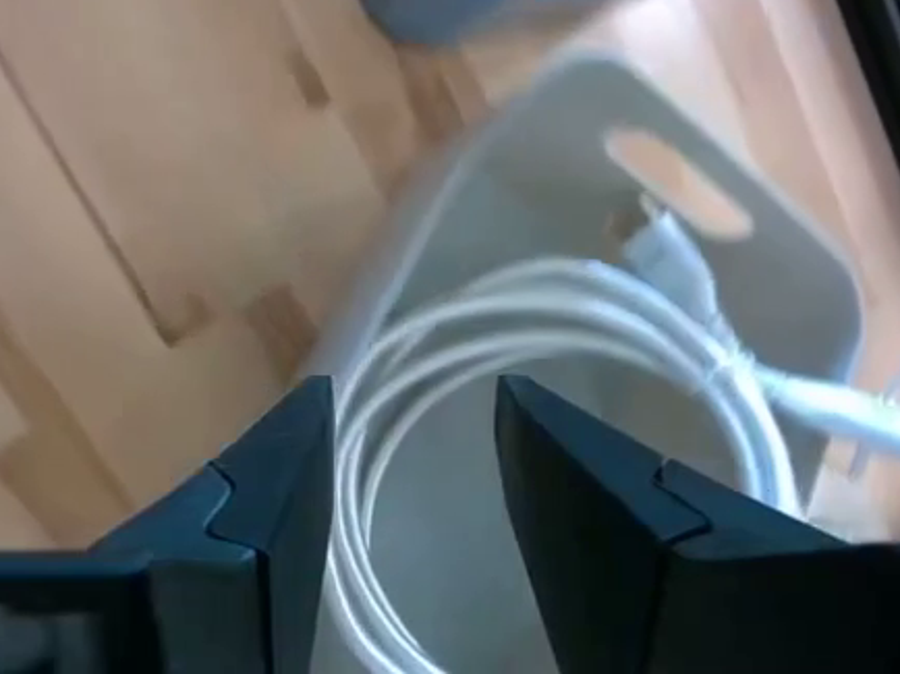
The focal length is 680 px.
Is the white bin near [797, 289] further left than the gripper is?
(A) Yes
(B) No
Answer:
B
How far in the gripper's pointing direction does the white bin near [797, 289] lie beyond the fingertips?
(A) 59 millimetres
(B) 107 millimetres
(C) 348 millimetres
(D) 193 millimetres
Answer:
B
